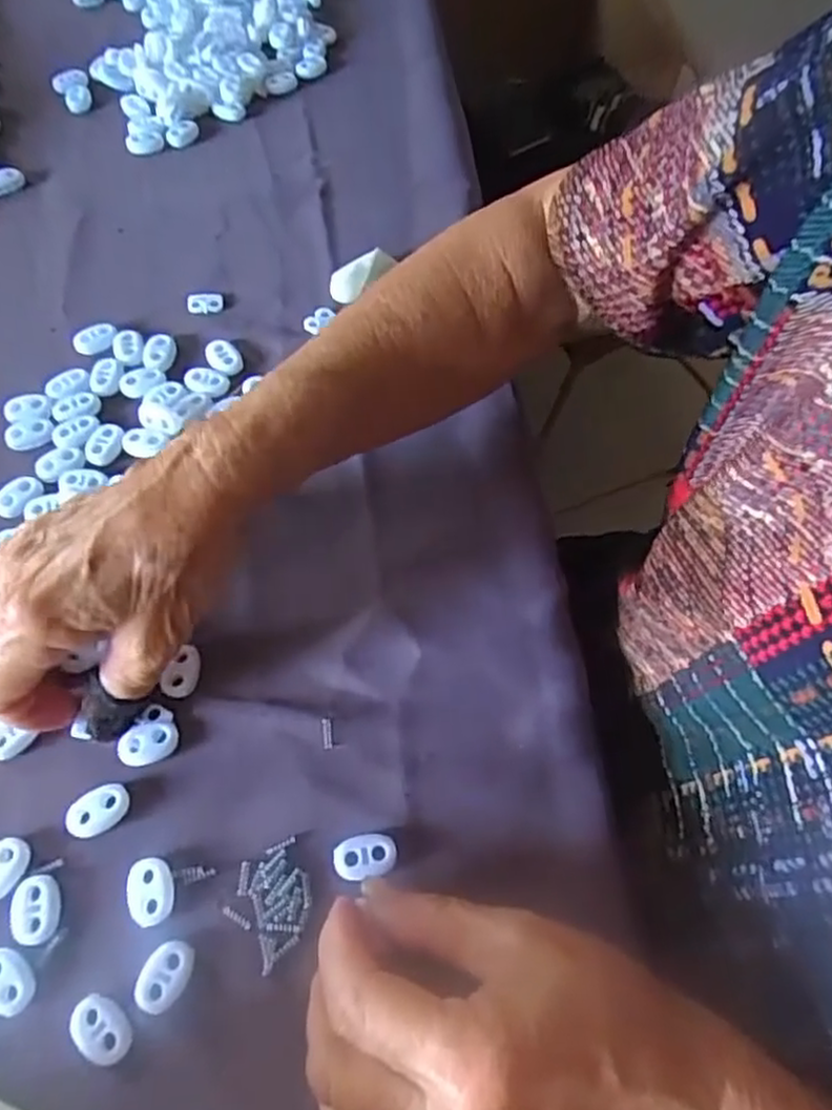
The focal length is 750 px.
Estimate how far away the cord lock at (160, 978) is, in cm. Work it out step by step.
Edge pixels: (184, 941), (145, 1014)
Physical span ≈ 2.9 cm
Span in the image = √((184 − 145)² + (1014 − 941)²) = 83 px
Distance from the camera = focal length × physical span ÷ span in the image = 750 × 2.9 ÷ 83 = 26.2 cm
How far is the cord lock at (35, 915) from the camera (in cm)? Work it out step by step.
Edge pixels: (35, 874), (35, 948)
Physical span ≈ 2.6 cm
Span in the image = 948 − 874 = 74 px
Distance from the camera = focal length × physical span ÷ span in the image = 750 × 2.6 ÷ 74 = 26.4 cm
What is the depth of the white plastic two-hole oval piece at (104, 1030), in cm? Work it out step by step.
Edge pixels: (101, 995), (101, 1067)
Physical span ≈ 2.4 cm
Span in the image = 1067 − 995 = 72 px
Distance from the camera = focal length × physical span ÷ span in the image = 750 × 2.4 ÷ 72 = 25.0 cm
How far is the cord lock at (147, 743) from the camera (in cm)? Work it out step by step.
Edge pixels: (117, 743), (178, 743)
Physical span ≈ 2.4 cm
Span in the image = 178 − 117 = 61 px
Distance from the camera = focal length × physical span ÷ span in the image = 750 × 2.4 ÷ 61 = 29.5 cm
